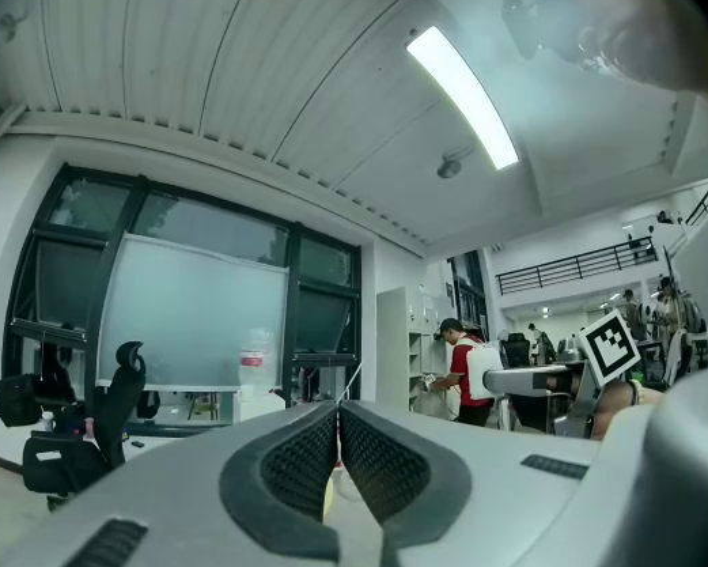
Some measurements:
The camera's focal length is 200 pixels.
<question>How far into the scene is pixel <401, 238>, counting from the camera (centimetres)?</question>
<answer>296.3 centimetres</answer>
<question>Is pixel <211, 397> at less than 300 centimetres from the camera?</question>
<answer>yes</answer>
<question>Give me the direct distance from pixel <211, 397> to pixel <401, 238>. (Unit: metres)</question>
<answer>3.001 metres</answer>
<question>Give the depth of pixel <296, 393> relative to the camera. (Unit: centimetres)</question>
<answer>207.4 centimetres</answer>
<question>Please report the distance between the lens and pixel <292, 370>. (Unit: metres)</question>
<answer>1.794 metres</answer>
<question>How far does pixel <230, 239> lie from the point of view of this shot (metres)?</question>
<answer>1.768 metres</answer>
